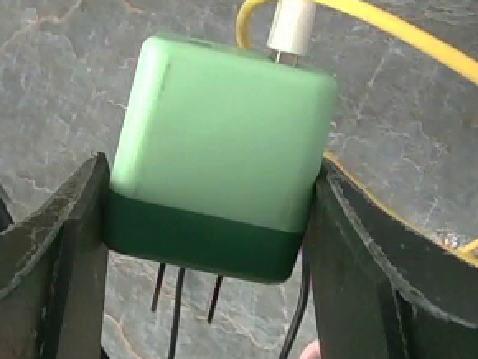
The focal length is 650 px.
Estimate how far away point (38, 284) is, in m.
0.09
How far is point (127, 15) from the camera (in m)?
0.47
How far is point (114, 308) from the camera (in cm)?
39.8
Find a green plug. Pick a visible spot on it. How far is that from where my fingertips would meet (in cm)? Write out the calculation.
Where the fingertips would meet: at (213, 175), depth ≈ 14.9 cm
Green plug: at (216, 142), depth ≈ 12.5 cm
Forward = object depth − fingertip depth = 12.5 − 14.9 = -2.4 cm
Right of the fingertips ≈ 0.1 cm
Down from the fingertips ≈ -1.0 cm
Straight-line distance = √(forward² + right² + down²) = √((-2.4)² + 0.1² + (-1.0)²) = 2.6 cm
